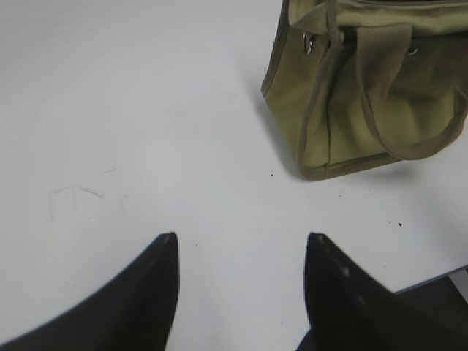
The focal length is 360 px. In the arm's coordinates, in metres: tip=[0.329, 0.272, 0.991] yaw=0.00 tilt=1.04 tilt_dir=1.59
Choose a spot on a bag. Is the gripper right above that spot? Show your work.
Bag: at (322, 110)
Where the gripper would land: below the picture
Gap right in the picture ~ 0.082 m
Gap up in the picture ~ 0.231 m
Picture right, in the arm's axes = (cos(yaw), sin(yaw)) = (cos(0.00), sin(0.00)) = (1.000, 0.000)
Picture up, in the arm's axes = (-sin(yaw), cos(yaw)) = (0.000, 1.000)
Move = gap right * picture right + gap up * picture up = 0.082 * (1.000, 0.000) + 0.231 * (0.000, 1.000) = (0.082, 0.231) m
New position = tip + move = (0.329, 0.272) + (0.082, 0.231) = (0.411, 0.503) m
Length of the move = sqrt(0.082**2 + 0.231**2) = 0.245 m
Lined up (within 0.02 m)? 0.245 >= 0.02, so no
